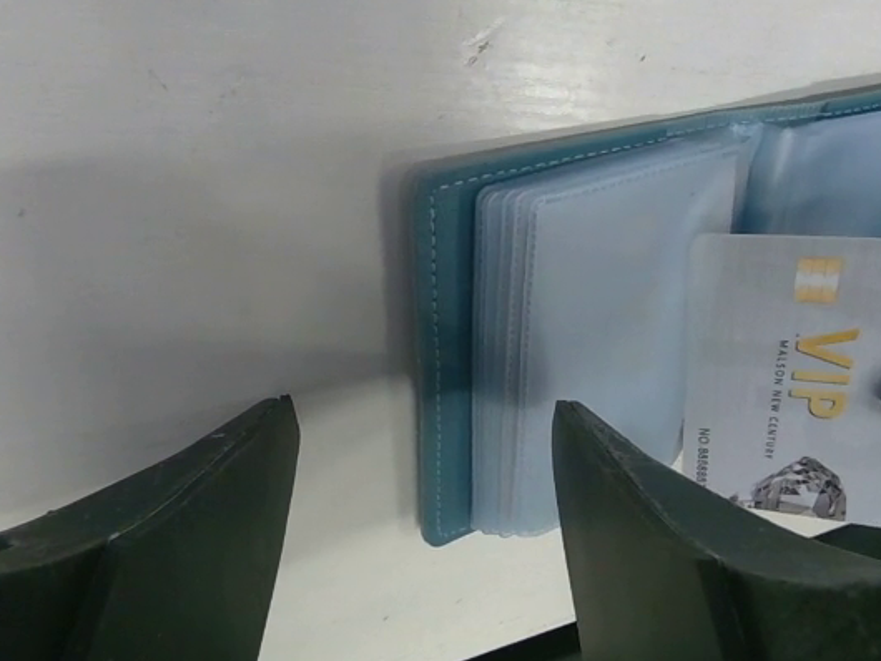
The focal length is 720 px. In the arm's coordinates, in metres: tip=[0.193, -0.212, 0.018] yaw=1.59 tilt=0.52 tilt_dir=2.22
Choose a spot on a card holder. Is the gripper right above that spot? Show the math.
Card holder: pixel (451, 339)
Spot straight below the gripper: (398, 371)
Offset right in the picture ≈ 0.009 m
Offset up in the picture ≈ 0.011 m
Picture right, in the arm's axes = (cos(yaw), sin(yaw)) = (cos(1.59), sin(1.59)) = (-0.019, 1.000)
Picture up, in the arm's axes = (-sin(yaw), cos(yaw)) = (-1.000, -0.019)
Move = offset right × picture right + offset up × picture up = 0.009 × (-0.019, 1.000) + 0.011 × (-1.000, -0.019) = (-0.011, 0.009) m
Target = tip + move = (0.193, -0.212) + (-0.011, 0.009) = (0.182, -0.203) m
Distance to move = √((-0.011)² + 0.009²) = 0.014 m
Lined up (within 0.02 m)? 0.014 < 0.02, so yes
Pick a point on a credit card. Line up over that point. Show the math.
Credit card: pixel (813, 372)
Spot straight below the gripper: (398, 371)
Offset right in the picture ≈ 0.090 m
Offset up in the picture ≈ -0.005 m
Picture right, in the arm's axes = (cos(yaw), sin(yaw)) = (cos(1.59), sin(1.59)) = (-0.019, 1.000)
Picture up, in the arm's axes = (-sin(yaw), cos(yaw)) = (-1.000, -0.019)
Move = offset right × picture right + offset up × picture up = 0.090 × (-0.019, 1.000) + (-0.005) × (-1.000, -0.019) = (0.003, 0.090) m
Target = tip + move = (0.193, -0.212) + (0.003, 0.090) = (0.196, -0.122) m
Distance to move = √(0.003² + 0.090²) = 0.090 m
Lined up before the move (within 0.02 m)? 0.090 ≥ 0.02, so no
